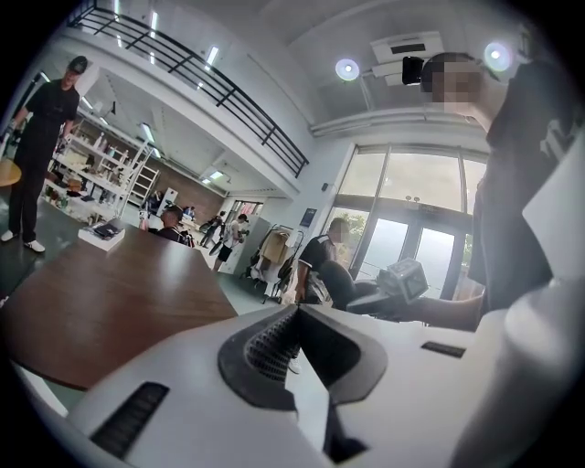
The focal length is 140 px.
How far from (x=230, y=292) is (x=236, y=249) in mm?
1479

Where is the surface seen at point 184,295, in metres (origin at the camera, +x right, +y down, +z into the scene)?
(-0.476, 0.258, 0.472)

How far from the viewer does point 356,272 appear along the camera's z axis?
2292mm

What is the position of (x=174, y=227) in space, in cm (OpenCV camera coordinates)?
(-137.5, -9.7, 127.5)

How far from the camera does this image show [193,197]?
5321mm

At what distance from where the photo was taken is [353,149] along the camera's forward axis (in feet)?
10.542

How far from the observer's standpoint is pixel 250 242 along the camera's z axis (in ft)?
11.244

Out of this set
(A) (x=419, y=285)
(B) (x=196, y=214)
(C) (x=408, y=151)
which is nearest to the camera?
(A) (x=419, y=285)

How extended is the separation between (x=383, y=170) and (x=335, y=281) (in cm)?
332.2

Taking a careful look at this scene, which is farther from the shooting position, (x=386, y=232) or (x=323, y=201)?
(x=323, y=201)

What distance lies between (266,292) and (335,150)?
3.862 meters

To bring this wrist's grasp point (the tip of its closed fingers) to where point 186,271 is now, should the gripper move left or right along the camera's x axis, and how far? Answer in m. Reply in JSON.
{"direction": "left", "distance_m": 0.647}

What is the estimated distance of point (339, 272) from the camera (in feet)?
0.960

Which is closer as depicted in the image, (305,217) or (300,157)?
(305,217)

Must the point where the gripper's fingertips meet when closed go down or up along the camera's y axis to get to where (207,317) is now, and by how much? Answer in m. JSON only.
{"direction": "down", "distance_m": 0.265}

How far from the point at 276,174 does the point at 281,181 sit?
8.33 inches

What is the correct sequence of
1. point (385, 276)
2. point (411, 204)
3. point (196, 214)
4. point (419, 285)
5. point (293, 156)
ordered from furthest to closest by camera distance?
point (196, 214) > point (293, 156) > point (411, 204) > point (385, 276) > point (419, 285)

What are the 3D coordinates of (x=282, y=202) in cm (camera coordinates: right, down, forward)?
(-34.7, -93.0, 379.3)

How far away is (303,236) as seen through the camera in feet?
9.080

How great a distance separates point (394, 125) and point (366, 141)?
846 millimetres

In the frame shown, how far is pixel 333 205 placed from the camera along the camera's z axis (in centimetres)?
312.3

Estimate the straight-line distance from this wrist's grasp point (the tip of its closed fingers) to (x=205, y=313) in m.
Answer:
0.564

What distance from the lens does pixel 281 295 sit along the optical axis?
8.613 feet

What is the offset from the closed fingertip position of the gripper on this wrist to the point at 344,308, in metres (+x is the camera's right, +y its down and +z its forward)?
(0.101, 0.110, 0.169)

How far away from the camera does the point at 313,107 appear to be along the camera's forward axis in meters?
3.158

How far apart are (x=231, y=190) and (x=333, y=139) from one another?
484.8 cm

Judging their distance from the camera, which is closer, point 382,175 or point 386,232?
point 386,232
